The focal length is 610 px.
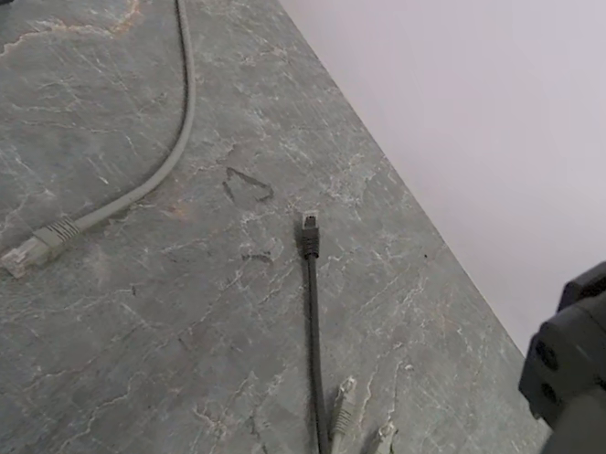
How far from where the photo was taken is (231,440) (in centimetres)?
33.4

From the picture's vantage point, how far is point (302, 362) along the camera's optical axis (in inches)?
15.88

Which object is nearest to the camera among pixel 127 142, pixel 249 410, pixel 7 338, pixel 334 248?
pixel 7 338

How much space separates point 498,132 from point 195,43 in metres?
0.335

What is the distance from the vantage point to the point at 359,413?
0.407 meters

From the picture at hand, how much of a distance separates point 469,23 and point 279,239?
36.6 centimetres

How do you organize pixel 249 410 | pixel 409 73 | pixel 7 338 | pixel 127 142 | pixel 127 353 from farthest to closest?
1. pixel 409 73
2. pixel 127 142
3. pixel 249 410
4. pixel 127 353
5. pixel 7 338

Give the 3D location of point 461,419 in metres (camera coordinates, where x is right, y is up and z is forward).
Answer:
(0.128, -0.145, 0.471)

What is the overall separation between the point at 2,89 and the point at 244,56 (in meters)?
0.252

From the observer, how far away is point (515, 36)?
65.6 cm

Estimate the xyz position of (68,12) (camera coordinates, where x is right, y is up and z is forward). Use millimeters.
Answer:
(-161, 138, 475)

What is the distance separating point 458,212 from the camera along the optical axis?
0.717 metres

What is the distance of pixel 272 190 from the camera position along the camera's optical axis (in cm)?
49.9

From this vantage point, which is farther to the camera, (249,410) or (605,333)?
(249,410)

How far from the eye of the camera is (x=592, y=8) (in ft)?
2.004

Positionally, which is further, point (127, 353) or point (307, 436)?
point (307, 436)

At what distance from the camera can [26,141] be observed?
379mm

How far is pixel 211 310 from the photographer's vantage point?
0.384m

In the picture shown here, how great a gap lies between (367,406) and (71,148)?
0.242 meters

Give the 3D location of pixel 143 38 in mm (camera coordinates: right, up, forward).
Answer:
(-119, 134, 515)

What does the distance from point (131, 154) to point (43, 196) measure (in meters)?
0.076

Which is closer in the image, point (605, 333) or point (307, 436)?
point (605, 333)

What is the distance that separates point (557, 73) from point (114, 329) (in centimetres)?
51.4
